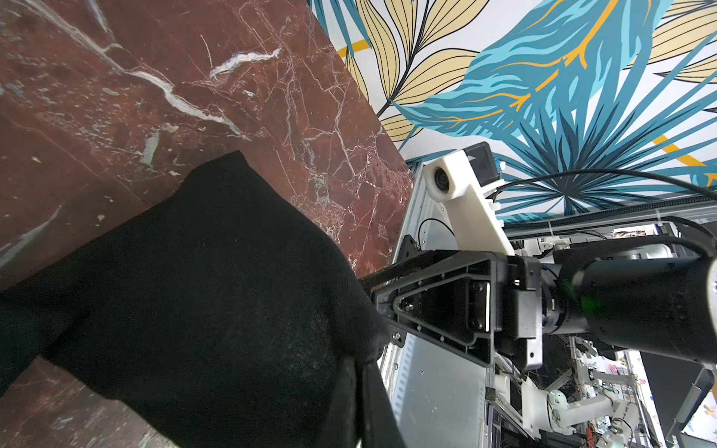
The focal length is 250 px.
### Need depth of point (486, 112) from the camera. Use millimetres. Leave out the unit.
511

### how far away is point (612, 229) from the camera in this shot
Use millimetres. Leave out the unit.
570

### So which is further, point (601, 218) or point (174, 115)?
point (601, 218)

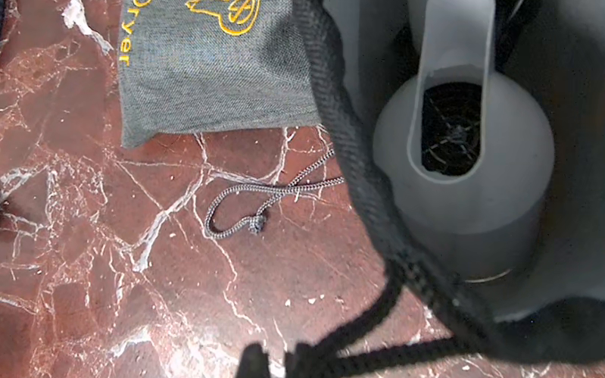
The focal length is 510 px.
### Need depth of point (293, 340) from the camera. Use millimetres. Leave out the unit.
329

### how far away is point (115, 196) from the camera in this shot
Use millimetres. Leave out the unit.
375

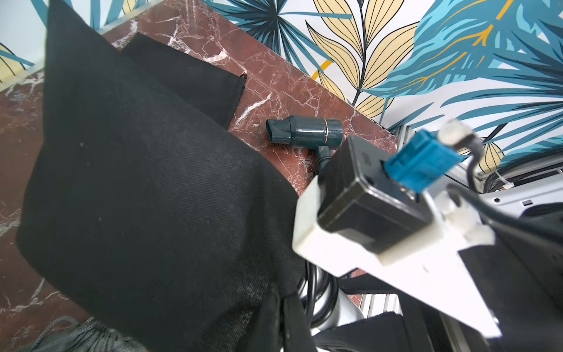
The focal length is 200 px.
### Need depth of point (308, 162) from the camera. Use millimetres. Leave out the unit.
449

### how far away is point (504, 177) from the camera in this shot
Use millimetres. Leave out the unit.
554

